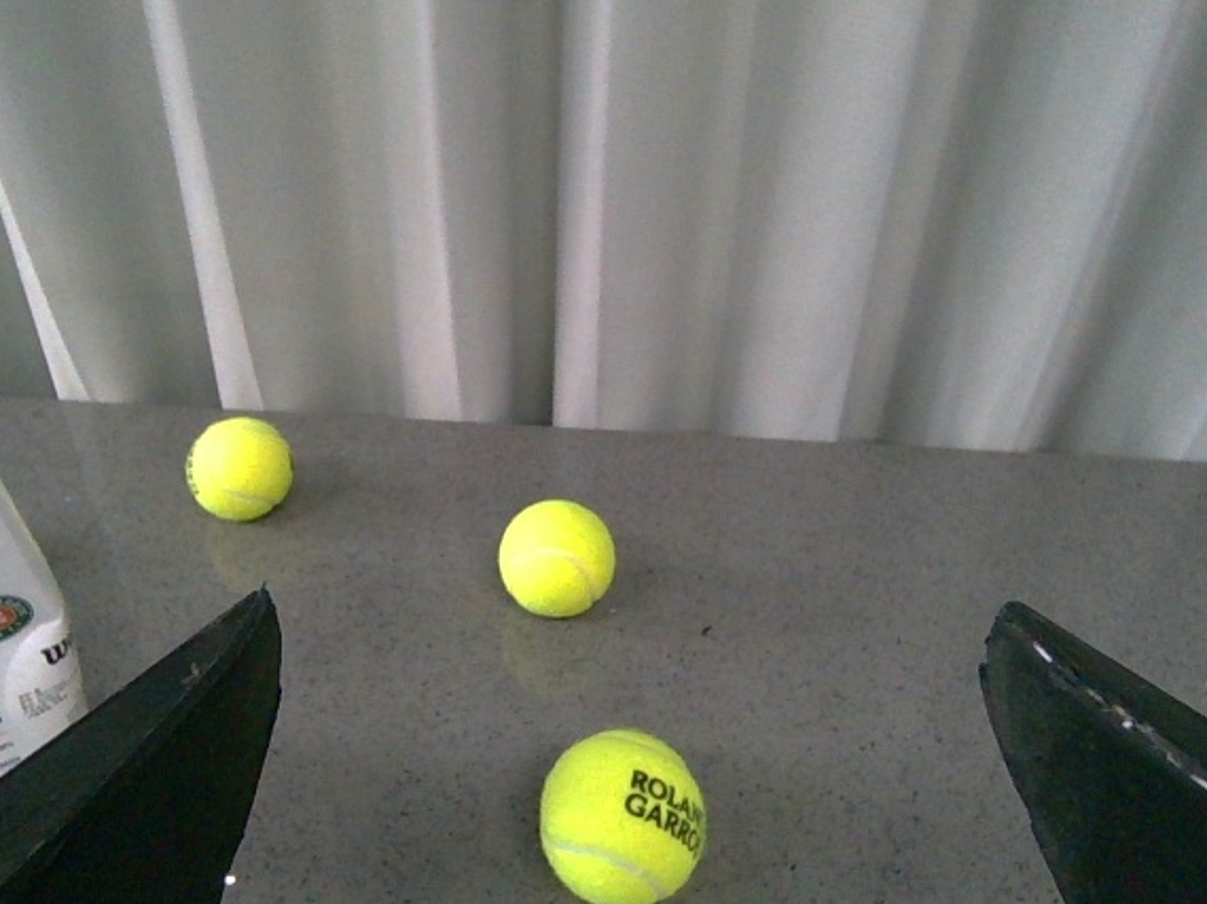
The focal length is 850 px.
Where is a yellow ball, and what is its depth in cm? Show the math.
Pixel: (621, 807)
Endpoints: (547, 857), (695, 783)
Size in pixels = sqrt((695 - 547)^2 + (857 - 783)^2) = 165 px
Actual size: about 6.6 cm
Distance from the camera = focal length * actual size / size in pixels = 850 * 6.6 / 165 = 34.0 cm
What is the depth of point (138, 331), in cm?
70.6
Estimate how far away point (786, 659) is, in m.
0.474
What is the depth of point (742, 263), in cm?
63.7
